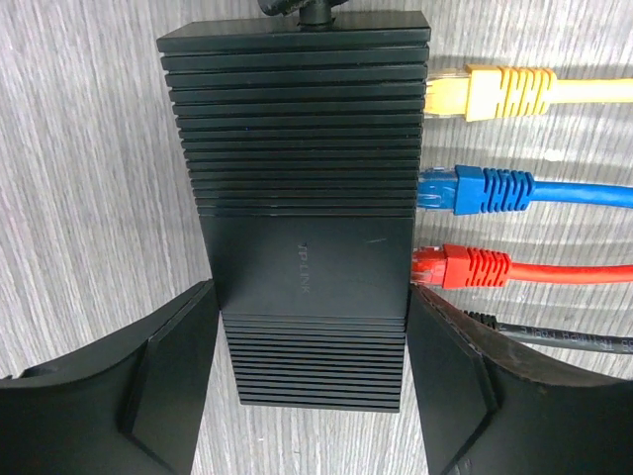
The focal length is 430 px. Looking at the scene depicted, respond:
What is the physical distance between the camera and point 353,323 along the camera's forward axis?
14.0 centimetres

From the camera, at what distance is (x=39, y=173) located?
168mm

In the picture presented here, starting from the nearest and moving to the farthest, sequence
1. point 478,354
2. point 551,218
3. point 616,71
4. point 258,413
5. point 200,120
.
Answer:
point 478,354, point 200,120, point 616,71, point 551,218, point 258,413

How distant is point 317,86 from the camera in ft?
0.335

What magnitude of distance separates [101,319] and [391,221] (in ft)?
0.500

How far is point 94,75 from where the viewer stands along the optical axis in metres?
0.149

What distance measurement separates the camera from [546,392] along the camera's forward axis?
0.184 feet

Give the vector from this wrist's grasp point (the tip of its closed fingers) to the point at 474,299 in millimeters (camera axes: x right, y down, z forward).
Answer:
(67, 7, 25)

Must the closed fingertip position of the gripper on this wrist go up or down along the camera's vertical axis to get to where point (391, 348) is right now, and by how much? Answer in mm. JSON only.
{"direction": "down", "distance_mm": 19}

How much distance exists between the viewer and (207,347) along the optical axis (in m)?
0.130

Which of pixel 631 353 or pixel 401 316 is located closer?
pixel 401 316

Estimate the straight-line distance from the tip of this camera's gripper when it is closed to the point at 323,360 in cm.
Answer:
2.5

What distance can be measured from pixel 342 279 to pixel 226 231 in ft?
0.125

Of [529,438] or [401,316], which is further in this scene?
[401,316]

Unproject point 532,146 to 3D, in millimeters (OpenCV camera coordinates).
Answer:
(73, -31, 144)

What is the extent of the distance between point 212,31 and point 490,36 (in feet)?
0.276

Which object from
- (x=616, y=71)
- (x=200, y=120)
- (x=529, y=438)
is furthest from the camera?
(x=616, y=71)

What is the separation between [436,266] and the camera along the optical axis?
0.146 m

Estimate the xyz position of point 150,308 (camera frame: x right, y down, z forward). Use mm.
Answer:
(-75, 32, 194)

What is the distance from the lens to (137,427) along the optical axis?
0.264ft

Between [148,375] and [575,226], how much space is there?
0.150m

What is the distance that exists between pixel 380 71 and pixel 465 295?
4.22 inches

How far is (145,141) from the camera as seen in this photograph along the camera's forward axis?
15.8 centimetres

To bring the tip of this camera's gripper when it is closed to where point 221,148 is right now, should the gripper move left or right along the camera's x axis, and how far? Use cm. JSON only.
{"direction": "left", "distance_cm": 2.3}

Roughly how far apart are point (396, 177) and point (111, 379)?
80mm

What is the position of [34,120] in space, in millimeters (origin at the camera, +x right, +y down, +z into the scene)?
(-106, -44, 159)
